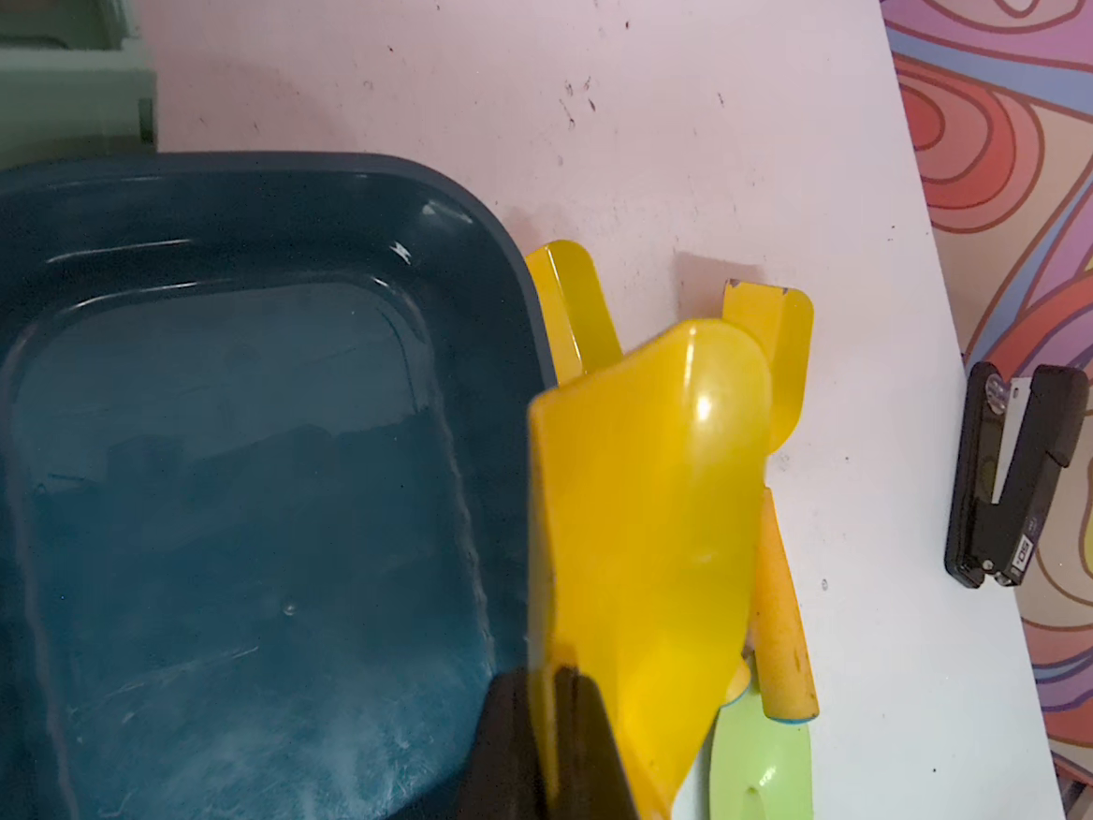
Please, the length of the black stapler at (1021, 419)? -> 13.8 cm
